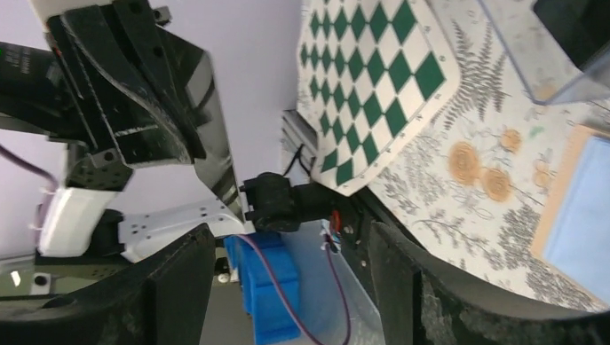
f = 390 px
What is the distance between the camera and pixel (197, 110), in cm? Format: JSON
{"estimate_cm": 26.1}
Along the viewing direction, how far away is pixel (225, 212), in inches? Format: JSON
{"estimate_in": 22.1}
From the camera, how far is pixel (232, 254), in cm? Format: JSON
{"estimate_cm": 127.9}
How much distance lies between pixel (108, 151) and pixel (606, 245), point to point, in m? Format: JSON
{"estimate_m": 0.318}
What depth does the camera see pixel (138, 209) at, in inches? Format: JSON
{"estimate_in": 34.1}
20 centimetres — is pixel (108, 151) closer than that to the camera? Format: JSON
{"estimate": false}
